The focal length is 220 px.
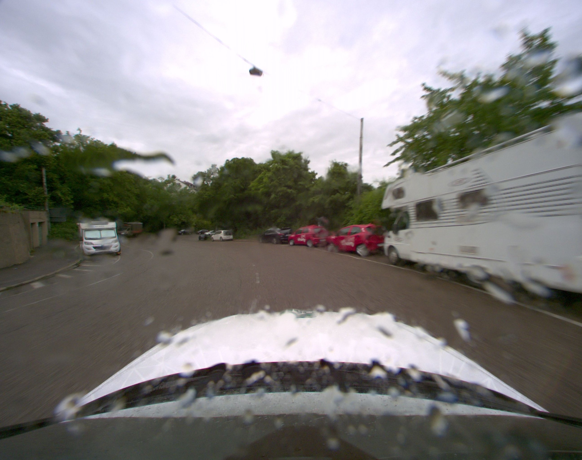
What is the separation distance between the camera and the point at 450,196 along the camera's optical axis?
17.3 feet

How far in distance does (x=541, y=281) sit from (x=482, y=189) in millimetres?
1917

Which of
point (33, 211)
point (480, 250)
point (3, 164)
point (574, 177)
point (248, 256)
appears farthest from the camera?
point (3, 164)

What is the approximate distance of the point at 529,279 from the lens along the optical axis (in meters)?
3.81

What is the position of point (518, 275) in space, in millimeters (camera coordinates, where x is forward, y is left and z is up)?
(3933, -4039, -829)

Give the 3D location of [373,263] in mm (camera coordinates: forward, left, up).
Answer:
(8296, -3007, -1307)

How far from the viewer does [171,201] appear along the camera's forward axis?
54.4 metres

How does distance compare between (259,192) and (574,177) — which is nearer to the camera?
(574,177)

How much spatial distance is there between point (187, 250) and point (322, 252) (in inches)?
454

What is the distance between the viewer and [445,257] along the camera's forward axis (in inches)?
217

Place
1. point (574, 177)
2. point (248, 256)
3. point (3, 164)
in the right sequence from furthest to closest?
point (3, 164) > point (248, 256) > point (574, 177)

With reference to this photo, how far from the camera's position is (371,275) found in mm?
6497

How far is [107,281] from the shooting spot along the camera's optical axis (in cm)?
768

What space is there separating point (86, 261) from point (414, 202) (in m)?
20.4

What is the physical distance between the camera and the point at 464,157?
4901 mm

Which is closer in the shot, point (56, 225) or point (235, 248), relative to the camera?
point (235, 248)

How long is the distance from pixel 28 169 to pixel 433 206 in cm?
4362

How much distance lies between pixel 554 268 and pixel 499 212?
1.20 m

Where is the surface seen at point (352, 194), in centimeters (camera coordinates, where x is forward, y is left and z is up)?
(1874, -497, 288)

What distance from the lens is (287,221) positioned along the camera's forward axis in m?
25.9

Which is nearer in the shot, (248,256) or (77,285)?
(77,285)

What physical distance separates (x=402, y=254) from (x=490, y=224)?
3218 mm

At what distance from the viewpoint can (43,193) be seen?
2665cm
